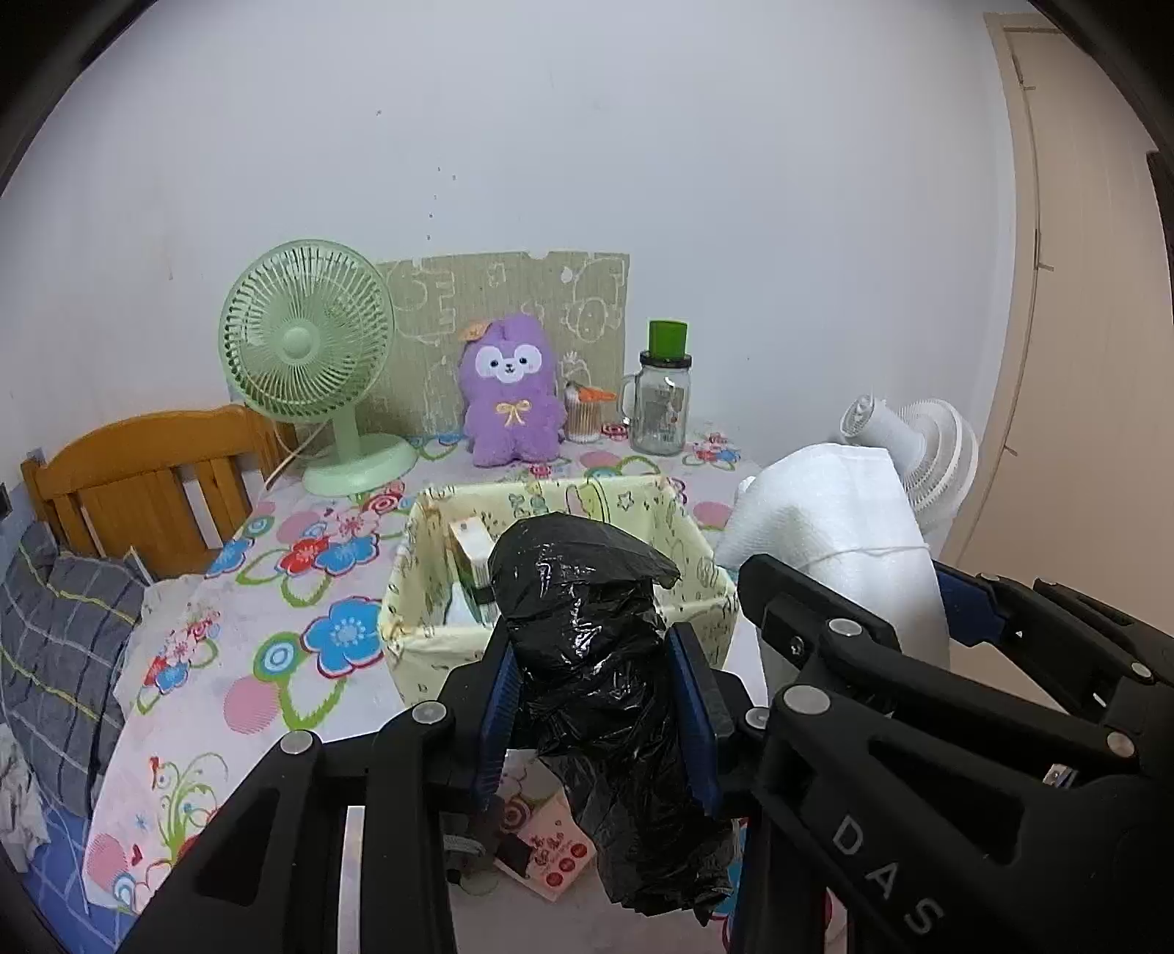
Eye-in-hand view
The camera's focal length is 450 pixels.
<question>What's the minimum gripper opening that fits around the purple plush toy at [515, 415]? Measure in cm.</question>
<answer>Approximately 12.4 cm.</answer>
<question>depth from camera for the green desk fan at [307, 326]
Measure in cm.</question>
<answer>It's about 37.4 cm away.</answer>
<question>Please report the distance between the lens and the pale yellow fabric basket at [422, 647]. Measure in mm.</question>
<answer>That's 205 mm.</answer>
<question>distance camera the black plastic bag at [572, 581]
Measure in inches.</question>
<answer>Roughly 4.2 in.</answer>
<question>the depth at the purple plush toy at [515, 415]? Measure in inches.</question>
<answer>Maybe 22.6 in.</answer>
